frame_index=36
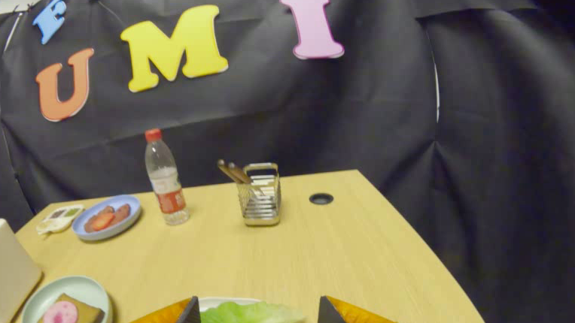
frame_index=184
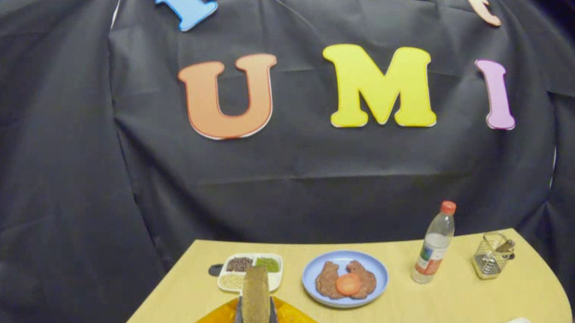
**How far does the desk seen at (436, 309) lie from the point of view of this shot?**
357mm

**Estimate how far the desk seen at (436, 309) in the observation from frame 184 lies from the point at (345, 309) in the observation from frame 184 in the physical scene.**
222mm

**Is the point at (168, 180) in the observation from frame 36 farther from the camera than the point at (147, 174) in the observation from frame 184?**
no

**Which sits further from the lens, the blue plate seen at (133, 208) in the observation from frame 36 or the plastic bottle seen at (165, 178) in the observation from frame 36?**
the blue plate

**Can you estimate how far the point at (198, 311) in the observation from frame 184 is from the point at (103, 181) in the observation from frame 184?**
566mm

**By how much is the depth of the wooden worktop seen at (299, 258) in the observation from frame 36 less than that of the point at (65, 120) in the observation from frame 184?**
129mm

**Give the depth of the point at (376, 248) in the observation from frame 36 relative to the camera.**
368mm

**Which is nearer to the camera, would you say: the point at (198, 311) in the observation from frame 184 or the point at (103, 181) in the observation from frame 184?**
the point at (198, 311) in the observation from frame 184

